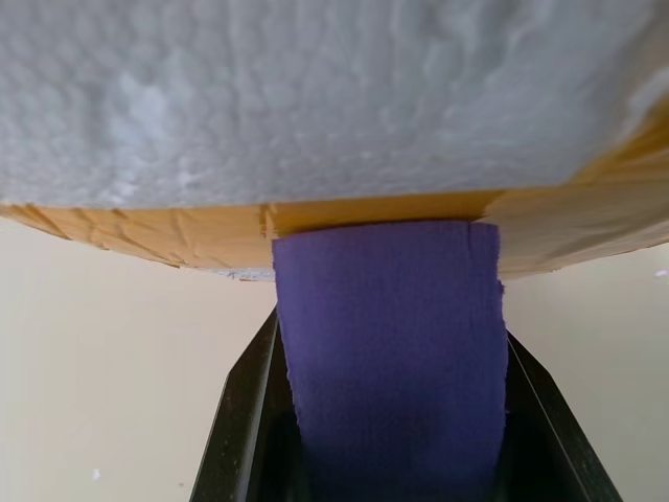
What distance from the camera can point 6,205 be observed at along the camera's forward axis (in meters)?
0.065

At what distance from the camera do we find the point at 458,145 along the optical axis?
5.1 cm

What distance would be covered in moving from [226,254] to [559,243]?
0.215 feet

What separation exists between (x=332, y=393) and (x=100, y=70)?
50 millimetres

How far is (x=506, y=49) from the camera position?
0.134 ft

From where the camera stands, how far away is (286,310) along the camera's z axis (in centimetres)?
6.3

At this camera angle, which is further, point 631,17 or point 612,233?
point 612,233

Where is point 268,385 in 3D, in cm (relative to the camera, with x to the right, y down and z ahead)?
(-1.1, 2.1, 6.6)

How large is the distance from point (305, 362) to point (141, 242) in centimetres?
3.7

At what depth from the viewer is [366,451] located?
0.201ft

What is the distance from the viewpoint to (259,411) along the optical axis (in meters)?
0.062

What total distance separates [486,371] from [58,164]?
6.6cm

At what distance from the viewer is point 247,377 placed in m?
0.068

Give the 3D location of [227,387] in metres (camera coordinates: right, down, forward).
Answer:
(-0.018, 0.022, 0.067)

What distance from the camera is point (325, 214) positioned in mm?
58

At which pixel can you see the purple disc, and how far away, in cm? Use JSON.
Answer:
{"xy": [390, 345], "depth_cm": 5.9}

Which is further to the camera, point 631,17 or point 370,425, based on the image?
point 370,425
